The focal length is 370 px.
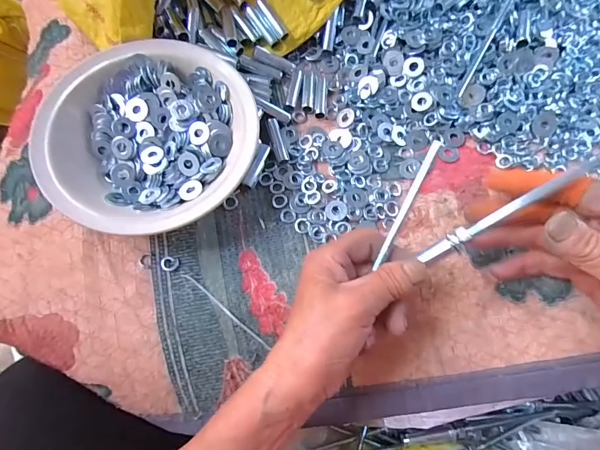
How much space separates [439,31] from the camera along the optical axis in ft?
1.102

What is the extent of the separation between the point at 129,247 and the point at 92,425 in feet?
0.674

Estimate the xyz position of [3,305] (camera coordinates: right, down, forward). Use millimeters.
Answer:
(-236, 64, 282)

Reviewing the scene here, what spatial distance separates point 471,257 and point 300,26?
0.851 feet

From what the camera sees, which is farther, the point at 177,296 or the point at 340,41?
the point at 340,41

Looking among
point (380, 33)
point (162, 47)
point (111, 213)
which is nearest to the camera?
point (111, 213)

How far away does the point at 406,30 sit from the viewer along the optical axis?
1.140ft

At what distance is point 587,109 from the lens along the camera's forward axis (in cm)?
33.7

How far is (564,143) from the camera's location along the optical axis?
0.329 meters

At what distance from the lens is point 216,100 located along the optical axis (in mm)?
303

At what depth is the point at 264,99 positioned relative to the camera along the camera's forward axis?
0.338m

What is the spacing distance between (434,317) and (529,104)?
0.690 ft

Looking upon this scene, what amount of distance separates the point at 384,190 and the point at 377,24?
0.171 meters

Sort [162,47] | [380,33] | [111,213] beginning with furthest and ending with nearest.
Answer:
[380,33], [162,47], [111,213]

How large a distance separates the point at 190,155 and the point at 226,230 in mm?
68

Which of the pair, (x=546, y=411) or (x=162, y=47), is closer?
(x=162, y=47)

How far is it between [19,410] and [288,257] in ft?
0.806

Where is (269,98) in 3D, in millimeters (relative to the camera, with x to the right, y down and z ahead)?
(-29, -118, 342)

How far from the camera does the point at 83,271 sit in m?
0.285

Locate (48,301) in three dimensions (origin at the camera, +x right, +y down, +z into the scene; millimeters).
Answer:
(-197, 60, 279)

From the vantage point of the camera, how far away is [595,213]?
0.748 ft

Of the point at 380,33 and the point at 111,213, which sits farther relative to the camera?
the point at 380,33

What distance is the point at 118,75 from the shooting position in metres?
0.305
